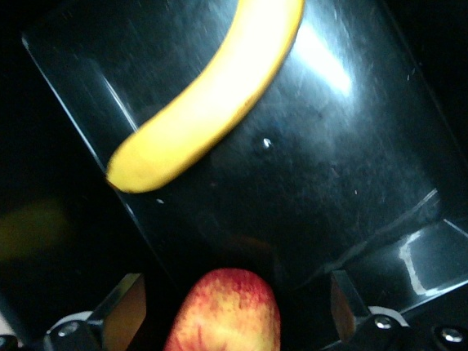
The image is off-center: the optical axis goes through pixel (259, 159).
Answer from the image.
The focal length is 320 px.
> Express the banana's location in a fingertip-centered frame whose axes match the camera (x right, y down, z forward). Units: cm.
(-3.7, -7.6, 1.9)
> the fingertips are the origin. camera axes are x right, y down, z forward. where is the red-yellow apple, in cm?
(-0.7, 2.6, 1.6)
